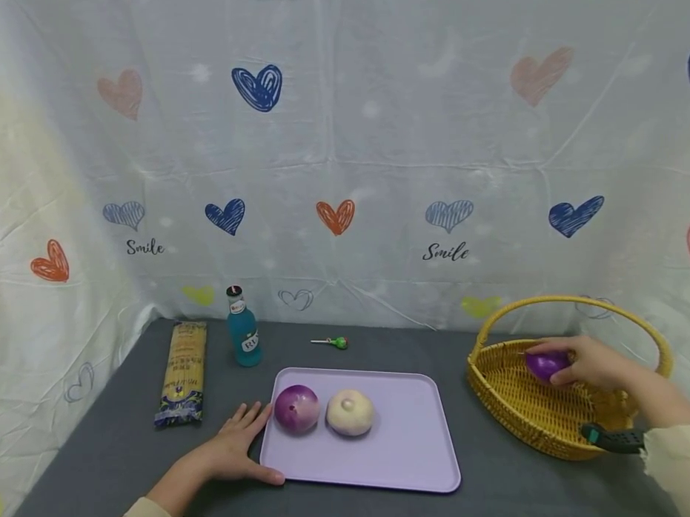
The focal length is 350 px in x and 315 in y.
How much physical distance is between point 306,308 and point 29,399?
51.8 centimetres

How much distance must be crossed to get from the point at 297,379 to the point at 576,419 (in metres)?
0.471

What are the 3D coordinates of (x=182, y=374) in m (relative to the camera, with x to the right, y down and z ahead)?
(-0.315, 0.249, 0.648)

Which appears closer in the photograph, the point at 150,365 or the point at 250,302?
the point at 150,365

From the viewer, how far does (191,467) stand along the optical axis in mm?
439

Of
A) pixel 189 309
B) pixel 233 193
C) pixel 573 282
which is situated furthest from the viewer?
pixel 189 309

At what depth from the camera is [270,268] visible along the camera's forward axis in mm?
736

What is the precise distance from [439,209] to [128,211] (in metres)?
0.597

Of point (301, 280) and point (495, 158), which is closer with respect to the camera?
point (495, 158)

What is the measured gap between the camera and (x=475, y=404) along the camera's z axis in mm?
657

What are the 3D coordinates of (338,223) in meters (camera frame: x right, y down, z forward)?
(-0.013, -0.073, 0.665)

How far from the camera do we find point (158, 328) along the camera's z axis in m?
0.812

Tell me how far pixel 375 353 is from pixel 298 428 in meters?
0.246

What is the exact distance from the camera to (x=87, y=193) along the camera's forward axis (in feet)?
1.943

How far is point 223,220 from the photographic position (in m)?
0.663

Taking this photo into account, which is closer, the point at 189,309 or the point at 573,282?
the point at 573,282

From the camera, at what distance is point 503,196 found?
0.637m

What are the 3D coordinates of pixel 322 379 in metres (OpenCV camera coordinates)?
(-0.045, 0.257, 0.673)

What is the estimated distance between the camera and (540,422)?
622 millimetres

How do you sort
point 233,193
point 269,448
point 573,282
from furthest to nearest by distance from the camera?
point 573,282, point 233,193, point 269,448

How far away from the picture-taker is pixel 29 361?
478mm

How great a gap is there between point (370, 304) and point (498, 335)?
297mm

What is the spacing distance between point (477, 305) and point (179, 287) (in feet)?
2.175
